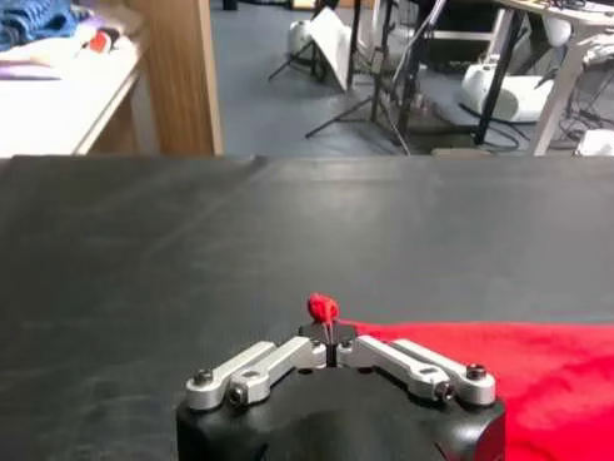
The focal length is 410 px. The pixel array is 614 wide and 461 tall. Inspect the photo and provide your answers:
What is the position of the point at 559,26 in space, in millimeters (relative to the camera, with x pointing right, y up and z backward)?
(1419, 1139, -2276)

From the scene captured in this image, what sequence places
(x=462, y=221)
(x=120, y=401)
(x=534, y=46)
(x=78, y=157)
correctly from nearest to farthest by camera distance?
1. (x=120, y=401)
2. (x=462, y=221)
3. (x=78, y=157)
4. (x=534, y=46)

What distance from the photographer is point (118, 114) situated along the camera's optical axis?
34.10 inches

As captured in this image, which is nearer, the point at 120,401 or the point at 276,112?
the point at 120,401

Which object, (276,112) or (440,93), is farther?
(440,93)

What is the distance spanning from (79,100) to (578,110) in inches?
125.16

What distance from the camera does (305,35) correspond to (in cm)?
329.5

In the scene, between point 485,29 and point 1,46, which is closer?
point 1,46

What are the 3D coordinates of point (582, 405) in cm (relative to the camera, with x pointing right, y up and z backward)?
(13.5, -8.5, -19.8)

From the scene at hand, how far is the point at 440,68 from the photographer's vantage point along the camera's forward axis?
350.5cm

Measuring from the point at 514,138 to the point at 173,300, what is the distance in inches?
101.21

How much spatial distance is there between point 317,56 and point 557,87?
1.953 m

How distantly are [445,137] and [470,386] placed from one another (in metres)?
2.388

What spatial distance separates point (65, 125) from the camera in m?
0.482

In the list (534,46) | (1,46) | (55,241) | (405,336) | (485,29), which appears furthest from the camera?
(485,29)

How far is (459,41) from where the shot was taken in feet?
11.146

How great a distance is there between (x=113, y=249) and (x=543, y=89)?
2.832m

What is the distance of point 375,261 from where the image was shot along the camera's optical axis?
0.979ft

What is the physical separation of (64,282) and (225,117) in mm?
2373

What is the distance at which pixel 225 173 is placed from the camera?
0.383 metres

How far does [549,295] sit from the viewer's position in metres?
0.282

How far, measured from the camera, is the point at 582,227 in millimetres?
348

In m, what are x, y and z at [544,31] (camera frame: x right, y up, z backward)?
(1.421, 1.183, -2.426)
